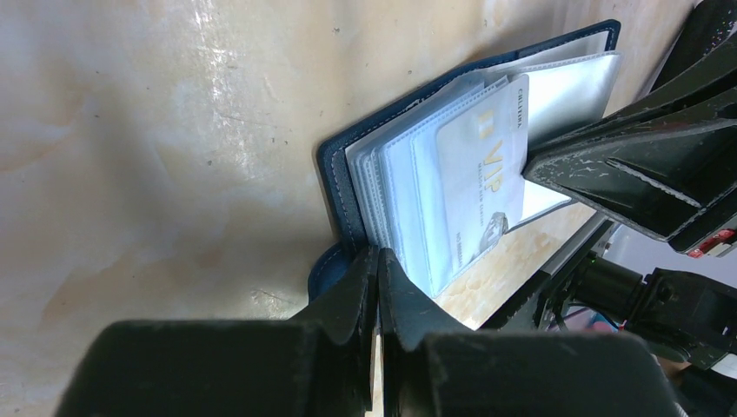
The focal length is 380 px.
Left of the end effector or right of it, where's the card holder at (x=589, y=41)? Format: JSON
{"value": "right"}

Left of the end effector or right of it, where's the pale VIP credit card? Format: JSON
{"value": "right"}

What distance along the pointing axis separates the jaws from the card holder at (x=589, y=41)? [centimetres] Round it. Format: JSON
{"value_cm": 12}

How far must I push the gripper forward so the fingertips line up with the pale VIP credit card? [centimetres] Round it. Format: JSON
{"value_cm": 4}

